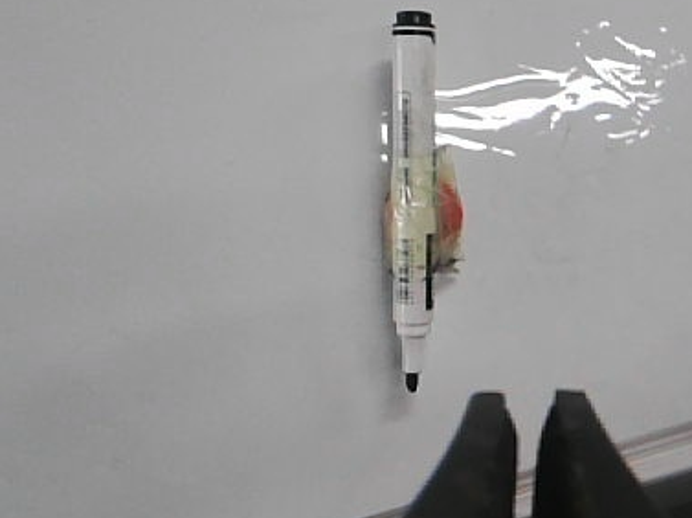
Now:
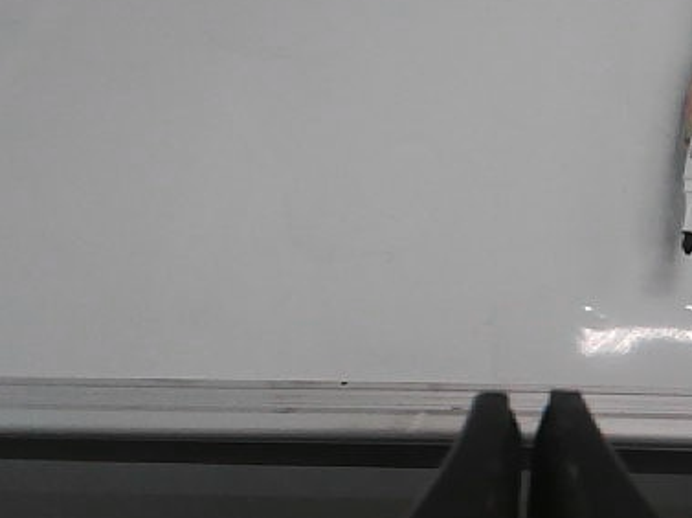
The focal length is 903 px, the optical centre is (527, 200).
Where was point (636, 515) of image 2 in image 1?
on the gripper
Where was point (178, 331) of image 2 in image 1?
out of view
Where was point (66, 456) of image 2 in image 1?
out of view
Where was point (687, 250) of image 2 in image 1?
[412, 388]
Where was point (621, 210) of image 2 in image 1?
[341, 348]
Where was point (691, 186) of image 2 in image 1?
[403, 330]
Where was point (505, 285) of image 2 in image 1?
[242, 454]
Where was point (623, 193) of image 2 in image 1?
[339, 331]
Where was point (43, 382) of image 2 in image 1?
out of view
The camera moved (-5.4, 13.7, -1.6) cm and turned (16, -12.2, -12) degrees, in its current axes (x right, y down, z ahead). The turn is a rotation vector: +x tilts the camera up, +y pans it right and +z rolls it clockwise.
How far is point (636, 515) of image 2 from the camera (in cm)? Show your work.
In image 1: it moves with the camera, so can't triangulate
Depth ≈ 8.4 cm
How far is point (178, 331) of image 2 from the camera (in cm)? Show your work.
In image 1: out of view, so can't triangulate
Depth ≈ 32.5 cm
